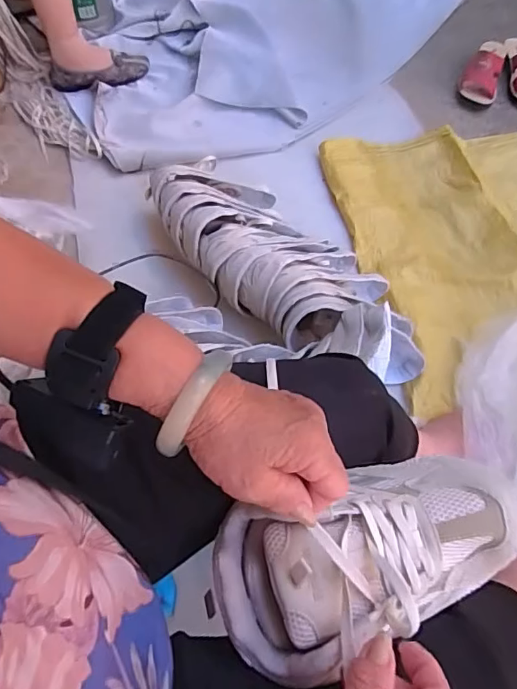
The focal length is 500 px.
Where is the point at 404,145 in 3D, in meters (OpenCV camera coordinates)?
(0.313, -0.432, 1.049)

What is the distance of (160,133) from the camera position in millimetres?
1076

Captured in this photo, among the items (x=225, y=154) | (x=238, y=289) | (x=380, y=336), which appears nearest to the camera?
(x=380, y=336)

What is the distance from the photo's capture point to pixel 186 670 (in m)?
0.38

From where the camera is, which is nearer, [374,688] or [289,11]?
[374,688]

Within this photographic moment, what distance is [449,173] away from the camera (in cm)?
99.0

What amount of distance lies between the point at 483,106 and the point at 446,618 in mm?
1119

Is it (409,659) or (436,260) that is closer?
(409,659)

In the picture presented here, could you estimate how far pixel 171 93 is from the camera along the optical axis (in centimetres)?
113.4

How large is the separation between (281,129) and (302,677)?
39.52 inches

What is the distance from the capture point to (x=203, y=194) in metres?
0.84

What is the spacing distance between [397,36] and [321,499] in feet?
4.65

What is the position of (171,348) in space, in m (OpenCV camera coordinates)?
(-0.048, 0.001, 0.276)

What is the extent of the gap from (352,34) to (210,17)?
416mm

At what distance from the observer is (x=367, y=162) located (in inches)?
40.81

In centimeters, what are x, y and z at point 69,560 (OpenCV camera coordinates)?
(-10.8, 12.1, 29.9)

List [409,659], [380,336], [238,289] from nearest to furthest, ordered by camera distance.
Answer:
[409,659], [380,336], [238,289]

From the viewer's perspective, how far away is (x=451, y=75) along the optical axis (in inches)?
46.09

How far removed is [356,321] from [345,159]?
477mm

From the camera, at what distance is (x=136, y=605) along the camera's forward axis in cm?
34.4

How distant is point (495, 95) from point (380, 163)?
0.36m

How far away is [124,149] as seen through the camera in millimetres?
1024

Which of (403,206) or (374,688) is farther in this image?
(403,206)
